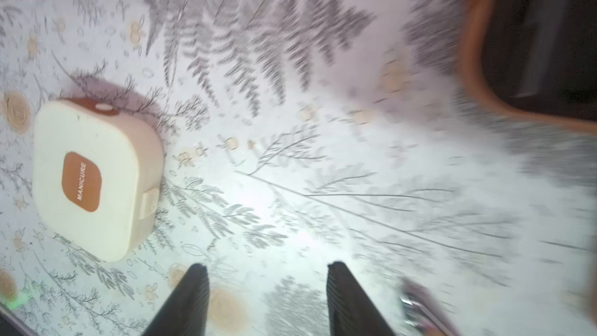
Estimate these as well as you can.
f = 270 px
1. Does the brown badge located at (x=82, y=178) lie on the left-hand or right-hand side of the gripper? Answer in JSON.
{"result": "left"}
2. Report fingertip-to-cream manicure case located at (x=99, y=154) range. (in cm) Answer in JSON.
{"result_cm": 17}
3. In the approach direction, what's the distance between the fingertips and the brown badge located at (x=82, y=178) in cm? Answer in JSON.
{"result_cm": 11}
